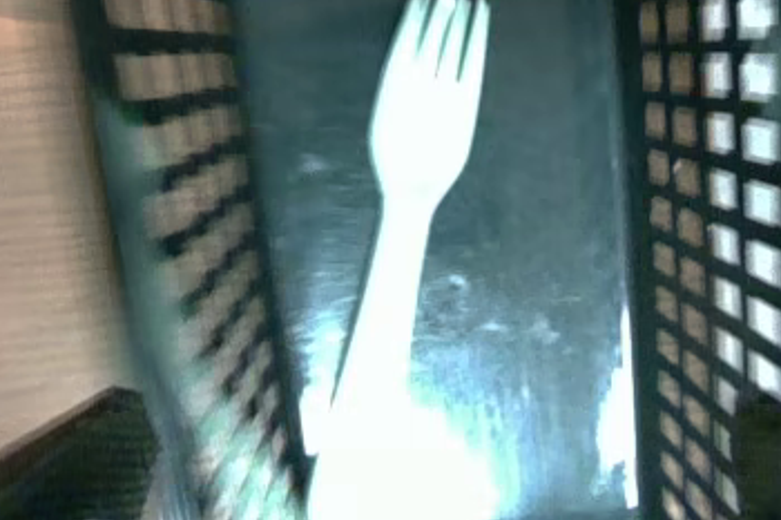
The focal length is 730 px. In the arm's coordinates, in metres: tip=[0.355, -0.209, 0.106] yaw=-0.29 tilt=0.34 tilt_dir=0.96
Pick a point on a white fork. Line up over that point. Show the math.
White fork: at (427, 152)
Where the gripper would land: (389, 240)
Offset right in the image ≈ 0.010 m
Offset up in the image ≈ 0.025 m
Image right, in the arm's axes = (cos(yaw), sin(yaw)) = (cos(-0.29), sin(-0.29)) = (0.958, -0.286)
Image up, in the arm's axes = (-sin(yaw), cos(yaw)) = (0.286, 0.958)
Move = offset right × image right + offset up × image up = 0.010 × (0.958, -0.286) + 0.025 × (0.286, 0.958) = (0.017, 0.021) m
Goal = tip + move = (0.355, -0.209) + (0.017, 0.021) = (0.372, -0.188) m
Distance to move = √(0.017² + 0.021²) = 0.027 m
Lined up before the move (within 0.02 m)? 0.027 ≥ 0.02, so no
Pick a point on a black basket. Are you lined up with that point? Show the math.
Black basket: at (139, 106)
Where the gripper would land: (389, 240)
Offset right in the image ≈ -0.046 m
Offset up in the image ≈ 0.040 m
Image right, in the arm's axes = (cos(yaw), sin(yaw)) = (cos(-0.29), sin(-0.29)) = (0.958, -0.286)
Image up, in the arm's axes = (-sin(yaw), cos(yaw)) = (0.286, 0.958)
Move = offset right × image right + offset up × image up = -0.046 × (0.958, -0.286) + 0.040 × (0.286, 0.958) = (-0.033, 0.051) m
Goal = tip + move = (0.355, -0.209) + (-0.033, 0.051) = (0.322, -0.158) m
Distance to move = √((-0.033)² + 0.051²) = 0.061 m
Lined up (within 0.02 m)? 0.061 ≥ 0.02, so no
